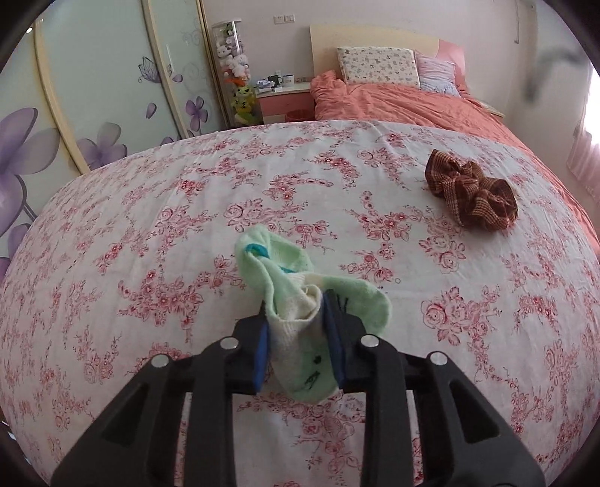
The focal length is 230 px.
Tell me the distance from the viewpoint to the spot at x=234, y=192.

approximately 0.212 m

Give the 3D distance separating the spot at x=234, y=192 and the spot at x=219, y=89.

approximately 2.180 m

Pick the nearer of the spot at x=483, y=183 and the spot at x=471, y=139.

the spot at x=483, y=183

Need depth of the spot at x=281, y=49 from the camera.

approximately 1.482 m

what is distance of the spot at x=162, y=304 to the camera

approximately 0.141 m

I want the one farther from the camera, the spot at x=198, y=164 or the spot at x=219, y=89.

the spot at x=219, y=89

Roughly how far is the spot at x=281, y=49 from the spot at x=198, y=164 in the actual scene?

approximately 2.021 m

